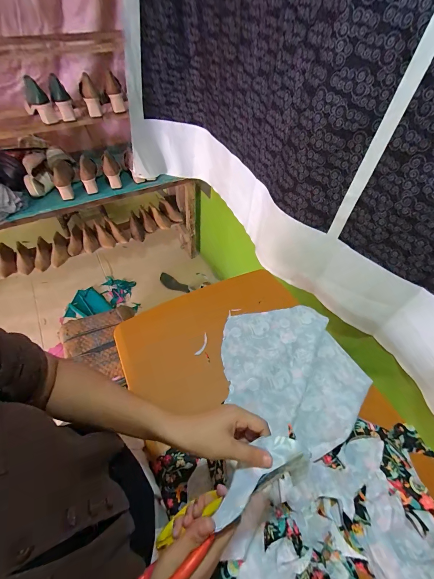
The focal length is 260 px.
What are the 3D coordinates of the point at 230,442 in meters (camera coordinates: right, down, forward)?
(0.016, 0.172, 0.291)

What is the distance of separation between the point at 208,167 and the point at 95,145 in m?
0.701

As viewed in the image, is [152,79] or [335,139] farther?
[152,79]

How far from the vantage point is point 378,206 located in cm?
54.9

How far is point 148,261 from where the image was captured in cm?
175.9

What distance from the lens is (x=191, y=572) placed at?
23.9 centimetres

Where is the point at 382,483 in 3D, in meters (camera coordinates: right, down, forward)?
(0.294, 0.344, 0.458)

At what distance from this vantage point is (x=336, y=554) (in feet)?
1.355

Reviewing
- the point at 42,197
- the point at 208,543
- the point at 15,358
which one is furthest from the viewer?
the point at 42,197

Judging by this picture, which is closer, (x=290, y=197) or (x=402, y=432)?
(x=402, y=432)

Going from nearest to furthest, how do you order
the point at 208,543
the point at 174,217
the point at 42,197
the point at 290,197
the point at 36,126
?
1. the point at 208,543
2. the point at 290,197
3. the point at 36,126
4. the point at 42,197
5. the point at 174,217

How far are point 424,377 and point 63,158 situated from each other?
147.3 centimetres

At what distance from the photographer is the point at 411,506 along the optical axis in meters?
0.447

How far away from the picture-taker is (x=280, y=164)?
2.312ft

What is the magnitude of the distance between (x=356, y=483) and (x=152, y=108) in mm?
1309

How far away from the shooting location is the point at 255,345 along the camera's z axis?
0.627 metres

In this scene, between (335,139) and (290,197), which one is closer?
(335,139)

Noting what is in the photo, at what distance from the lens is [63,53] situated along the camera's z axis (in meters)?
0.919

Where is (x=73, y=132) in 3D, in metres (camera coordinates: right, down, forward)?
(-0.712, -0.780, 1.286)

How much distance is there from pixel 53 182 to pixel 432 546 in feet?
4.907

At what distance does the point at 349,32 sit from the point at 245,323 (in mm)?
590

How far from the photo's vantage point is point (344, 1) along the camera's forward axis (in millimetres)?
428

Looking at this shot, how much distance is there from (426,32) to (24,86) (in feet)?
4.160
